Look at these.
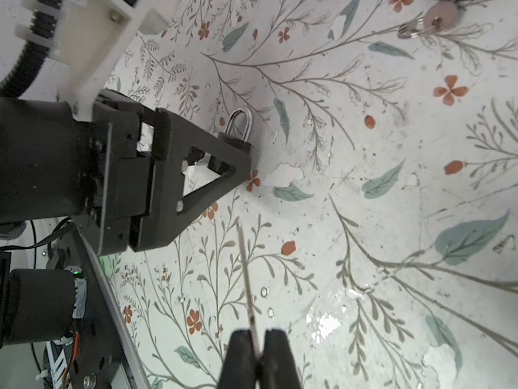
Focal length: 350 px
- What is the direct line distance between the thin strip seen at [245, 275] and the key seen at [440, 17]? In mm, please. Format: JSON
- {"value_mm": 175}
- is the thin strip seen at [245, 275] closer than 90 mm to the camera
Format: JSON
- {"value": false}
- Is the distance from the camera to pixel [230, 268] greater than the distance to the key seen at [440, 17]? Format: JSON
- {"value": true}
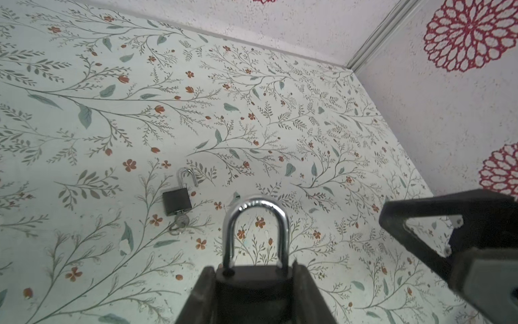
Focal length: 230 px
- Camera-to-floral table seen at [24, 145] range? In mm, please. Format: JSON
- {"value_mm": 258}
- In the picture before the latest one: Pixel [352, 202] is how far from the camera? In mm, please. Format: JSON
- {"value_mm": 194}
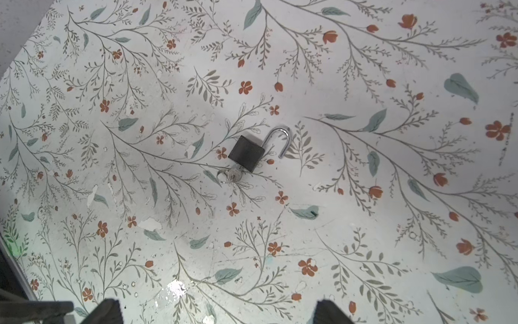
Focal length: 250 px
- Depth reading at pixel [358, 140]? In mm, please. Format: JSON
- {"value_mm": 277}
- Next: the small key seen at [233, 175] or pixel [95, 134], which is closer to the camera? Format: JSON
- {"value": "small key seen at [233, 175]"}
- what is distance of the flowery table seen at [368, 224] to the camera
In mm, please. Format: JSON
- {"value_mm": 260}
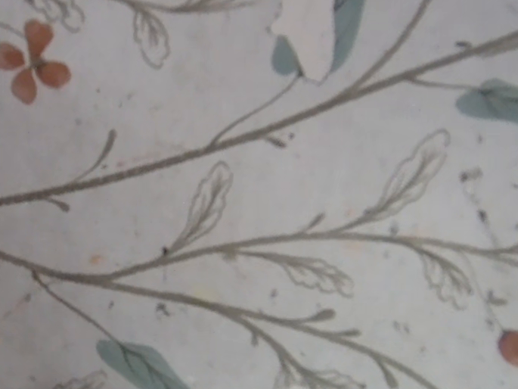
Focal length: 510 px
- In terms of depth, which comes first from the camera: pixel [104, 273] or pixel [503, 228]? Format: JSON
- {"value": "pixel [104, 273]"}
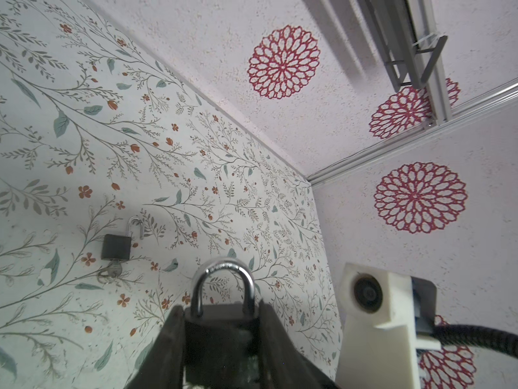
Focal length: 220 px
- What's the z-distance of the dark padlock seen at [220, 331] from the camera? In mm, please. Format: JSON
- {"value_mm": 80}
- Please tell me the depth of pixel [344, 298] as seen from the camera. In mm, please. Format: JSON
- {"value_mm": 159}
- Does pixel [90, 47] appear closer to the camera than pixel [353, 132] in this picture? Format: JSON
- {"value": true}
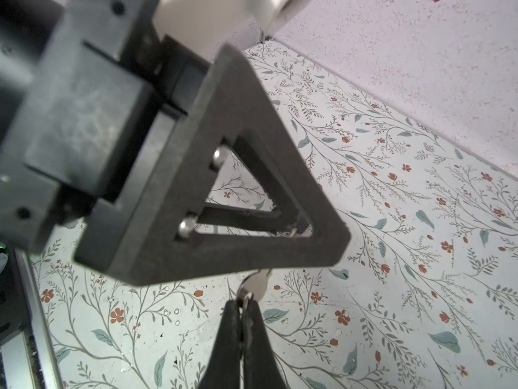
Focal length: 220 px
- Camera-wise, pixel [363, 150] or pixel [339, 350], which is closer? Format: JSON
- {"value": "pixel [339, 350]"}
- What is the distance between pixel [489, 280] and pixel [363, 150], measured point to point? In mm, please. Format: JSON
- {"value_mm": 249}
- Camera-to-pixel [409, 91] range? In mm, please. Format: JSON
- {"value_mm": 531}
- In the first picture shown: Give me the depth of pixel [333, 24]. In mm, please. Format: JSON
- {"value_mm": 221}
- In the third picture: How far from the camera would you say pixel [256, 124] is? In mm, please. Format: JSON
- {"value_mm": 297}
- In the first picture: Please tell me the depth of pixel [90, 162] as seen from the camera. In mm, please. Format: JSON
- {"value_mm": 172}
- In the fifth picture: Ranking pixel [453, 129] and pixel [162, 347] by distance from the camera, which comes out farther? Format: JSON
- {"value": "pixel [453, 129]"}
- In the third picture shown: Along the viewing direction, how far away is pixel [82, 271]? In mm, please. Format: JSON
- {"value_mm": 293}
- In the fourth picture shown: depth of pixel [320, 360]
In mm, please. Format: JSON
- {"value_mm": 105}
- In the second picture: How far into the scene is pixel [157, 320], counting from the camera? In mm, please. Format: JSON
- {"value_mm": 241}
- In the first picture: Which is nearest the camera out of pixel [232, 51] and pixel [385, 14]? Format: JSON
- {"value": "pixel [385, 14]"}
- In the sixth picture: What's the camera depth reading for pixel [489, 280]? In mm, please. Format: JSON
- {"value_mm": 328}
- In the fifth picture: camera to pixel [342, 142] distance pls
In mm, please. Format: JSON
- {"value_mm": 798}
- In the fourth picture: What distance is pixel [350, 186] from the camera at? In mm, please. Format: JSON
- {"value_mm": 105}
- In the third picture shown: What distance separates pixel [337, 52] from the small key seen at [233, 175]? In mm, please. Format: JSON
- {"value_mm": 171}
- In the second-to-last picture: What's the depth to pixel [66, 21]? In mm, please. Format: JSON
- {"value_mm": 298}
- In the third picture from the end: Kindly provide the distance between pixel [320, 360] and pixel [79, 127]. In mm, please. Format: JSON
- {"value_mm": 60}
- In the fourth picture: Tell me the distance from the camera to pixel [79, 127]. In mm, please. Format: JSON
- {"value_mm": 84}
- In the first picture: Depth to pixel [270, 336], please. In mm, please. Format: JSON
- {"value_mm": 95}
